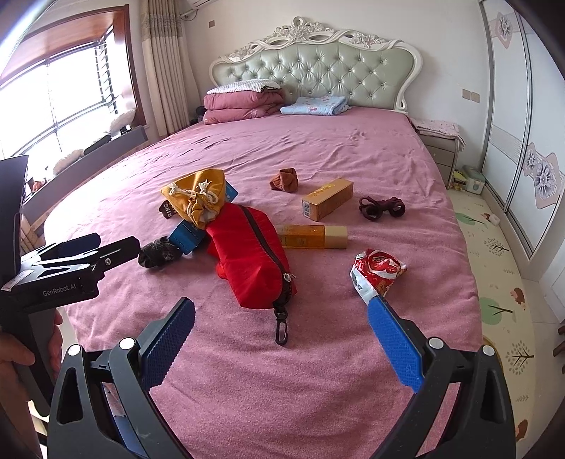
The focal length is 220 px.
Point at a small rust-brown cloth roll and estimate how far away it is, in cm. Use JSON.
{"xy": [285, 180], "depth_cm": 46.7}
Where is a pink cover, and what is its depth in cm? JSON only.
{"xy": [242, 99], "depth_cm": 146.5}
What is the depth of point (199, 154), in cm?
87.7
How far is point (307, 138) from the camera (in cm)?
83.9
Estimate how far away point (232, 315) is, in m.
0.249
